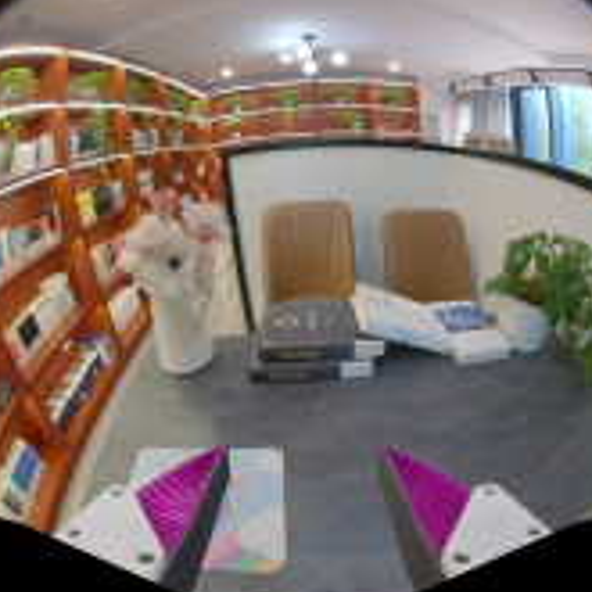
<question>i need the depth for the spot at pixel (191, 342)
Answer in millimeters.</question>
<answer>615 mm</answer>
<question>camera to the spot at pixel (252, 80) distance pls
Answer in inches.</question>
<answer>146.1 in</answer>
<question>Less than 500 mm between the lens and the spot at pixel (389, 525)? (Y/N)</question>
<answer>Y</answer>
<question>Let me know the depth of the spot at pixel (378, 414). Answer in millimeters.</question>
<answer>489 mm</answer>
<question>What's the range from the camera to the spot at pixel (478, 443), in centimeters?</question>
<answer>40.0 cm</answer>
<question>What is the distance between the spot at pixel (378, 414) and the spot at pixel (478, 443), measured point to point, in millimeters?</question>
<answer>183 mm</answer>
